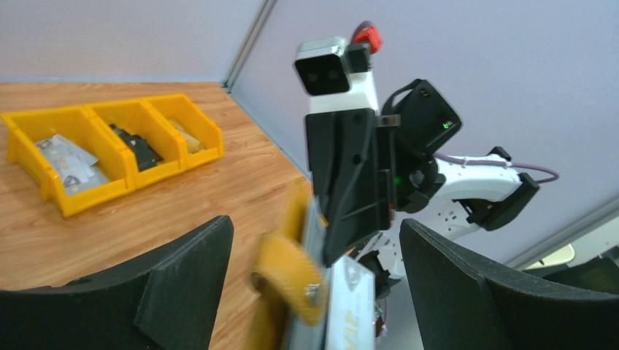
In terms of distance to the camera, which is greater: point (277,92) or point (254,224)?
Point (277,92)
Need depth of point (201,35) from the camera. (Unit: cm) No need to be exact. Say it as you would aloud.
Eighty-nine centimetres
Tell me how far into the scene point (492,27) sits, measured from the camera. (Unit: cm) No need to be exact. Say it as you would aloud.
Seventy-one centimetres
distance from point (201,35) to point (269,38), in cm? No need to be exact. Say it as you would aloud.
Twenty-two centimetres
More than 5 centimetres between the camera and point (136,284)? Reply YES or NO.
YES
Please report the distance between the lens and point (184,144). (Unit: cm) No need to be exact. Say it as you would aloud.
Sixty-six centimetres
